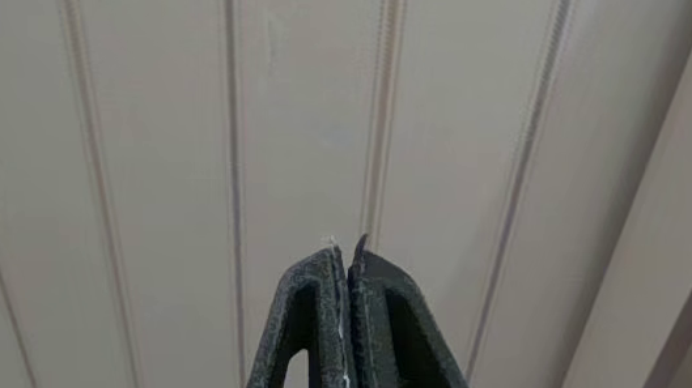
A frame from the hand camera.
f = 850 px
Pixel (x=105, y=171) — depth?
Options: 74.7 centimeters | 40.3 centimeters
74.7 centimeters
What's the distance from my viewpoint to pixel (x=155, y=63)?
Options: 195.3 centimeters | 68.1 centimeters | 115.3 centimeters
68.1 centimeters
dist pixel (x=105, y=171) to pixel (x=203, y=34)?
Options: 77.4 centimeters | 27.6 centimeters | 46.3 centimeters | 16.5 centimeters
16.5 centimeters
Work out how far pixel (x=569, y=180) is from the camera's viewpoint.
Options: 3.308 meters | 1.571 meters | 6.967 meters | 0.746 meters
0.746 meters
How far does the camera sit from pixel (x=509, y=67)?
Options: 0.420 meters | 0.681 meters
0.681 meters
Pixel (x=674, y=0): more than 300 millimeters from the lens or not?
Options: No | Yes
Yes
